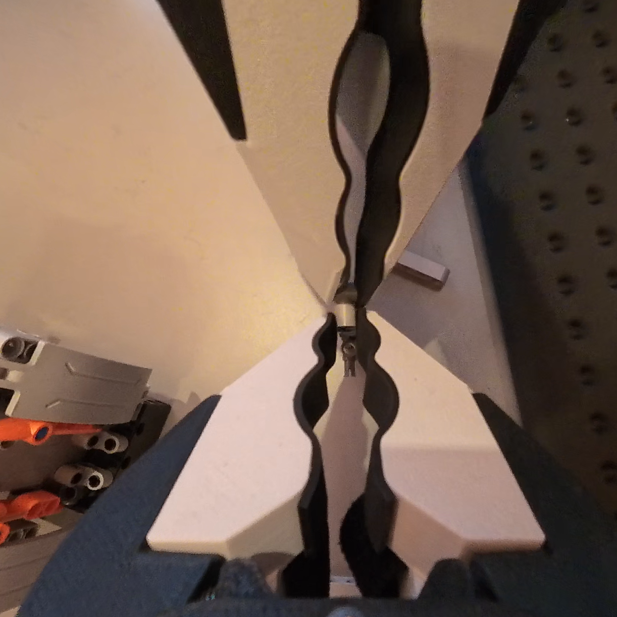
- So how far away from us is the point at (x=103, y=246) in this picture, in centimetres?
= 23.8
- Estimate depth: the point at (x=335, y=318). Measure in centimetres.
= 13.6
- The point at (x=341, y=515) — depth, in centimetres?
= 18.3
